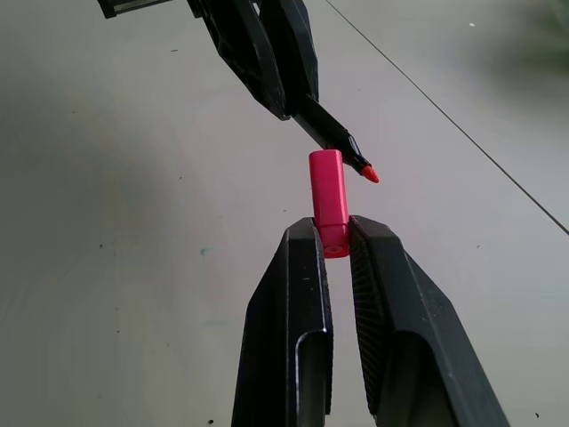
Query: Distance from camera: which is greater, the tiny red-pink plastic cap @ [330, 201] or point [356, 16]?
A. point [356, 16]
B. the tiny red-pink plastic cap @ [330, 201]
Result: A
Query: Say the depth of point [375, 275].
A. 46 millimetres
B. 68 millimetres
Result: B
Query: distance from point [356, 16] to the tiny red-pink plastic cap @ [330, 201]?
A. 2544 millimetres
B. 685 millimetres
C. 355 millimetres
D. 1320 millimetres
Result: C
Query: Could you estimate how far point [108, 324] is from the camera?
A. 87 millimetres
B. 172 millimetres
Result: B
